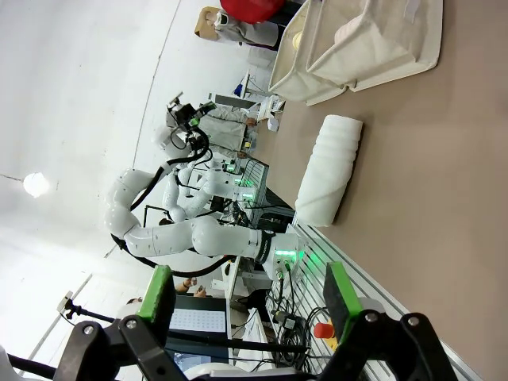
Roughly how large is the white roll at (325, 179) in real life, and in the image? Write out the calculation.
Physical span ≈ 21.3 cm
Edge pixels: (310, 225), (347, 118)
Span in the image = √((347 − 310)² + (225 − 118)²) = 113 px
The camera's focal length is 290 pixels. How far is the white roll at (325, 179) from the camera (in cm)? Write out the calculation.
Depth = focal length × physical span ÷ span in the image = 290 × 21.3 ÷ 113 = 54.7 cm
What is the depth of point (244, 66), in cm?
522.4
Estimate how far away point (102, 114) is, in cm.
465.0
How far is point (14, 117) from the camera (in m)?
4.019
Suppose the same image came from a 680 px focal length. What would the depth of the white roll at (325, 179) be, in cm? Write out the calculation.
Depth = focal length × physical span ÷ span in the image = 680 × 21.3 ÷ 113 = 128.2 cm
